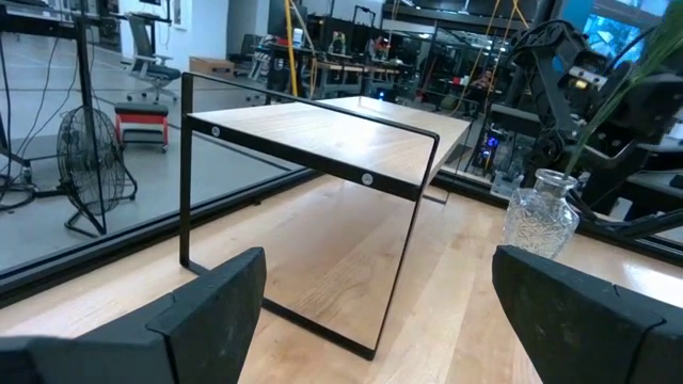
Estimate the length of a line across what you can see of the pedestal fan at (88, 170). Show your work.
Physical size: about 31.6 cm
Opposite edges: (60, 174), (125, 167)
Apparent size = sqrt((125 - 60)^2 + (174 - 167)^2) = 65 px
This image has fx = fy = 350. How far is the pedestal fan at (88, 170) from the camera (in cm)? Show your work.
Depth = focal length * physical size / apparent size = 350 * 31.6 / 65 = 170.2 cm
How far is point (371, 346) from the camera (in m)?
0.279
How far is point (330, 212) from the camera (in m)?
0.489
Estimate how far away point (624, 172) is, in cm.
82.6
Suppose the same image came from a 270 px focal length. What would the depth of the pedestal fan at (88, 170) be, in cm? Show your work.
Depth = focal length * physical size / apparent size = 270 * 31.6 / 65 = 131.3 cm
